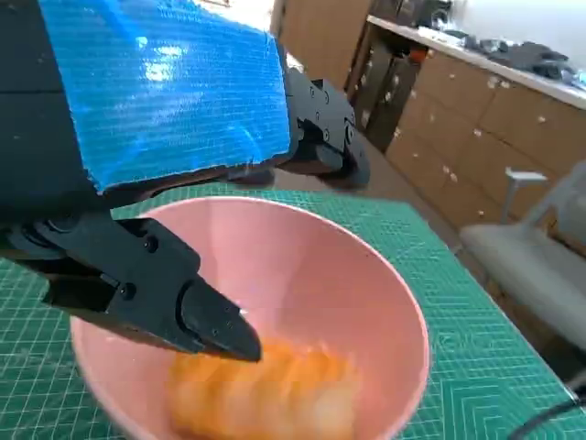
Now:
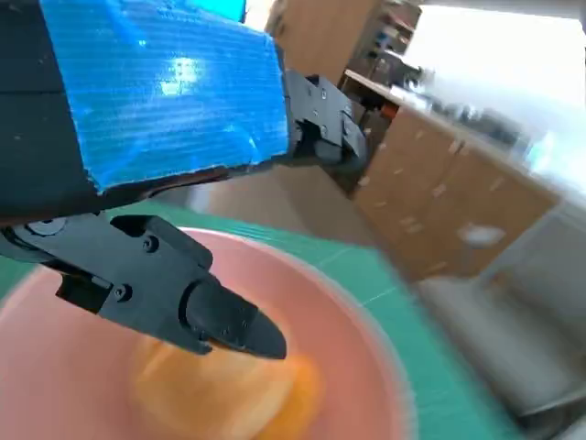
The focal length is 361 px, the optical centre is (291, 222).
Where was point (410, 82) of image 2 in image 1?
[439, 19]
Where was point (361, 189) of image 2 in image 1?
[393, 141]
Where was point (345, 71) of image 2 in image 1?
[367, 18]
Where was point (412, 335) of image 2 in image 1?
[450, 283]
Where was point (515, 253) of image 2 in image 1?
[564, 191]
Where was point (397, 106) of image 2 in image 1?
[426, 48]
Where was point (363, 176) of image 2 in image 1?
[397, 127]
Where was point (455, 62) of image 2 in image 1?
out of view
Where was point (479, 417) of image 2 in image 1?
[520, 356]
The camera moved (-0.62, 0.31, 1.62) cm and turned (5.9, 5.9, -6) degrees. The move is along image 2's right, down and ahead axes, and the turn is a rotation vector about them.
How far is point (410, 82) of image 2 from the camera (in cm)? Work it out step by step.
Same point in image 1: (439, 19)
Lens distortion: small
Without the rotation = (439, 19) rotated by (-5.9, -5.9, 6) degrees = (408, 85)
Shift in y = 85 - 82 = 3 px, too small to triangulate
Estimated depth ≈ 265.4 cm
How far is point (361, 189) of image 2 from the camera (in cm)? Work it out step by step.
Same point in image 1: (393, 141)
Lens distortion: small
Without the rotation = (393, 141) rotated by (-5.9, -5.9, 6) degrees = (358, 189)
Shift in x = 358 - 361 = -3 px, too small to triangulate
Estimated depth ≈ 246.0 cm
